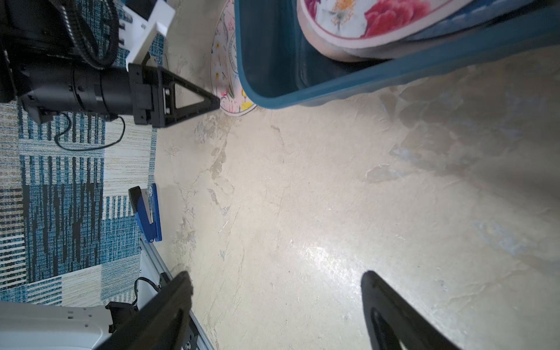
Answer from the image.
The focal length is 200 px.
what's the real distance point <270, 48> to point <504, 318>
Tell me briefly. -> They're about 26.8 centimetres apart.
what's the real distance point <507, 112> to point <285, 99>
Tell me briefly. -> They're about 13.9 centimetres apart.
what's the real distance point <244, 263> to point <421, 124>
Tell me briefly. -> They're about 27.1 centimetres apart.
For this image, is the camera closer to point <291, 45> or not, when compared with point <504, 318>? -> no
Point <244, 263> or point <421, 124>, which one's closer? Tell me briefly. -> Point <421, 124> is nearer.
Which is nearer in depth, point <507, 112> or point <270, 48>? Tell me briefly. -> Point <507, 112> is the nearer one.
